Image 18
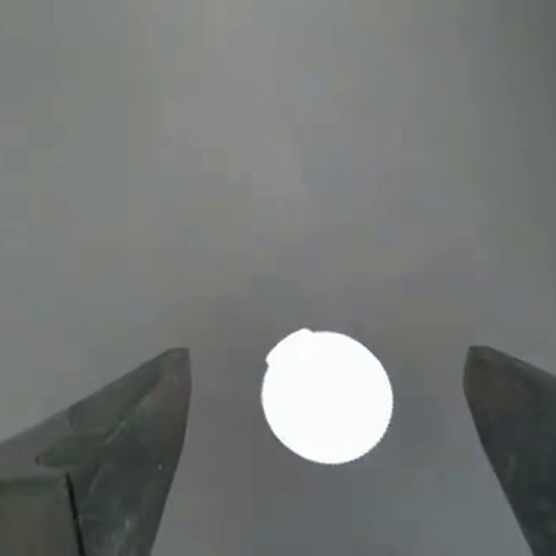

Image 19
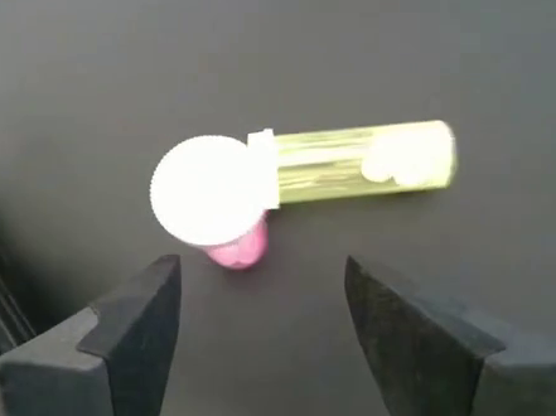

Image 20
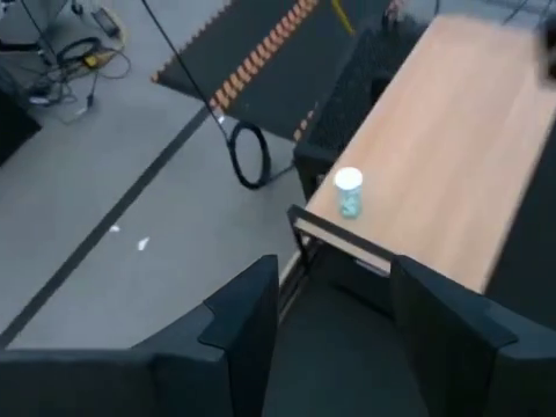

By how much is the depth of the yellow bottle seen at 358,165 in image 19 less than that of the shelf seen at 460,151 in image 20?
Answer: 29.5 cm.
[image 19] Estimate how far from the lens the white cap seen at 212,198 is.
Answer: 9.0 cm.
